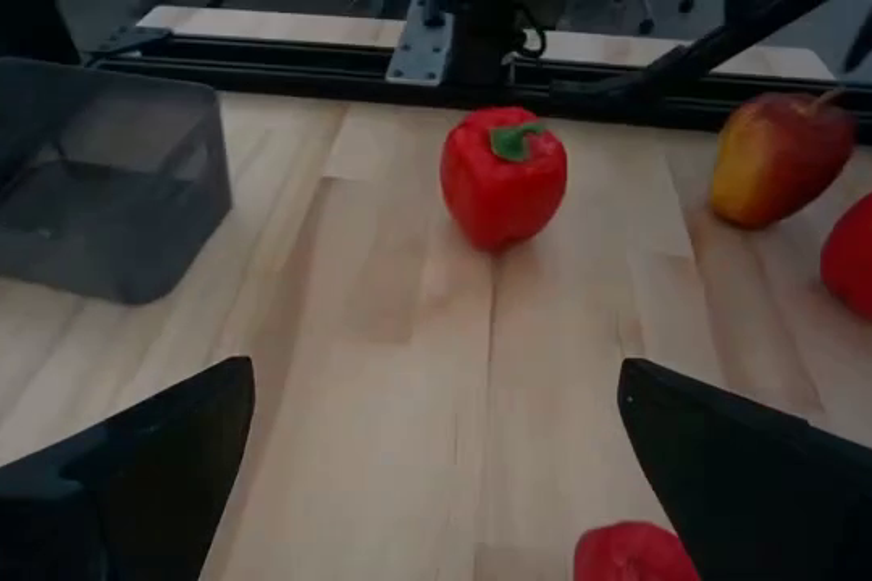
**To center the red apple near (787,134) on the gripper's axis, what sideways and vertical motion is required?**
The gripper should go 23.7 cm to the right and 3.9 cm up.

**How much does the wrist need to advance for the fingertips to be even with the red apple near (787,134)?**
I'd say 24.8 cm.

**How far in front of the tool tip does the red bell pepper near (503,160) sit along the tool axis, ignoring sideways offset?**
Around 22.3 cm forward.

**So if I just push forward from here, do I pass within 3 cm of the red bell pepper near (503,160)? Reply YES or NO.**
NO

